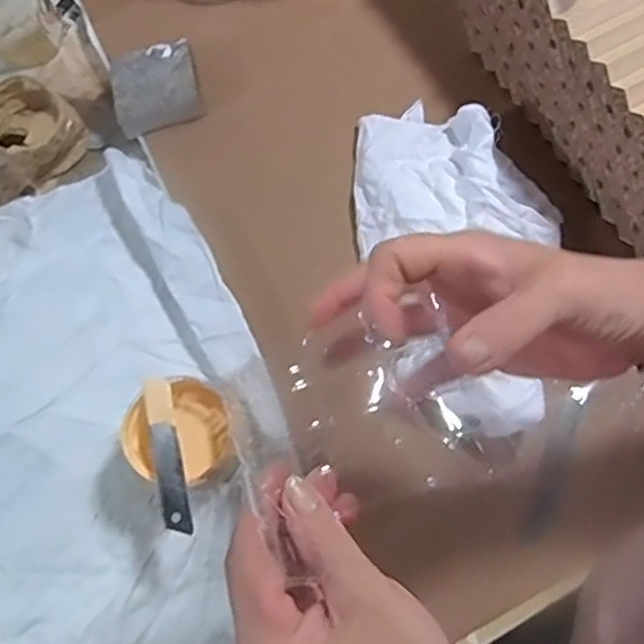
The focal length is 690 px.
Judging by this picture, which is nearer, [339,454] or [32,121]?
[339,454]

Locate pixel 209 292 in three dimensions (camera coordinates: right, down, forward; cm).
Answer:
(-8.3, -2.4, 52.6)

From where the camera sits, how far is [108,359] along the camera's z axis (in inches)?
21.89

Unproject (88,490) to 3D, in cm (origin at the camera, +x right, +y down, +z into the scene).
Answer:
(-16.4, 11.7, 52.8)

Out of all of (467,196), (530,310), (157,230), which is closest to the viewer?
(530,310)

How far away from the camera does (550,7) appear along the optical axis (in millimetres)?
429

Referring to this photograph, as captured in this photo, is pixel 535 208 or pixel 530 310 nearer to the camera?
pixel 530 310

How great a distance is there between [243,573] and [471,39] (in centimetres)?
45.9

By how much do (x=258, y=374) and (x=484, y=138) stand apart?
23.8 cm

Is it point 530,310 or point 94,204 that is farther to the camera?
point 94,204

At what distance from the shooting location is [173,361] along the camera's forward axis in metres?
0.547

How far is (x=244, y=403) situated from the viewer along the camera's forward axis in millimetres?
508

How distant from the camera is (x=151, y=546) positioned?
51.5cm

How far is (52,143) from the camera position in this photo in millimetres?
549

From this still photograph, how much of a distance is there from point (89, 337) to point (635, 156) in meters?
0.425

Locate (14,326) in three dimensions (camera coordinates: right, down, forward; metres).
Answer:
(-0.239, 0.000, 0.568)

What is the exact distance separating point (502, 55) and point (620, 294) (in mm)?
315

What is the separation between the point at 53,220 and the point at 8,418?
0.164 m

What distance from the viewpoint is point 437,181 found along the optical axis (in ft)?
1.670

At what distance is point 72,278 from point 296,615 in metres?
0.382

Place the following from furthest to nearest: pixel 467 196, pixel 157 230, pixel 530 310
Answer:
pixel 157 230 → pixel 467 196 → pixel 530 310

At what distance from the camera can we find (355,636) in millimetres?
271

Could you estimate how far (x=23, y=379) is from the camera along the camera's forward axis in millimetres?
553
